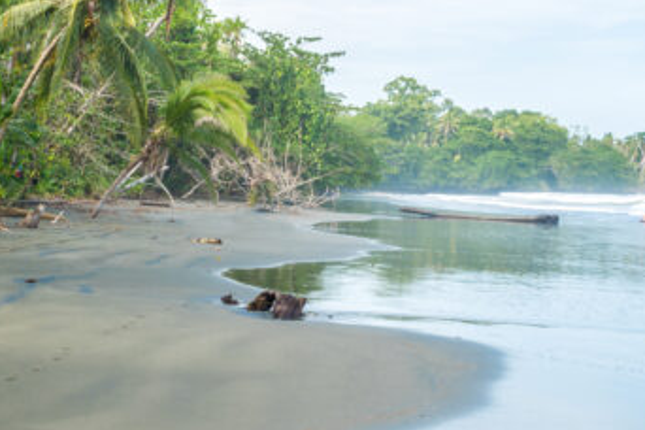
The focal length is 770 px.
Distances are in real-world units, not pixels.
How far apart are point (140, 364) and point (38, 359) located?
59 cm

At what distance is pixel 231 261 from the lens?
36.1 ft

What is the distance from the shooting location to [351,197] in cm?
4663

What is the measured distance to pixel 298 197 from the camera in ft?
101

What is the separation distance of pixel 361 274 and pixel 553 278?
9.25ft

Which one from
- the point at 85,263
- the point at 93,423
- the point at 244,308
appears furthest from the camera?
the point at 85,263

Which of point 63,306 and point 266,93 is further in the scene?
point 266,93

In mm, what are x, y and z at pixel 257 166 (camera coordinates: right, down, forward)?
(-2328, -1719, 26813)

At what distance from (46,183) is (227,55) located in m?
17.2

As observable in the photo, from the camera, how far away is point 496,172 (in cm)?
8010

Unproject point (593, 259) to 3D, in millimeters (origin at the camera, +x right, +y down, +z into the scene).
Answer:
(4764, 701, 14894)

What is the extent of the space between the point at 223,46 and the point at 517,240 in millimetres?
20982

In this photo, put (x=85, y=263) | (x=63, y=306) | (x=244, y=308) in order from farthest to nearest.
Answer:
1. (x=85, y=263)
2. (x=244, y=308)
3. (x=63, y=306)

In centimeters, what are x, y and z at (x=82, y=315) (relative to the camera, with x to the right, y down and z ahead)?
(-180, 75, 568)

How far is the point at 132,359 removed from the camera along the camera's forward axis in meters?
4.67

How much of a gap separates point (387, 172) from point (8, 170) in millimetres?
55620

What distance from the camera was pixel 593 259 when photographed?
14.9 metres

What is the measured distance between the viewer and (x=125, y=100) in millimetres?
20582

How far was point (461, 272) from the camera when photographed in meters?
11.5

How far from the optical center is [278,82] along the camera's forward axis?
3449 cm

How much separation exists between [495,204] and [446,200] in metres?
3.74

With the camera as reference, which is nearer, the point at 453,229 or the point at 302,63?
the point at 453,229
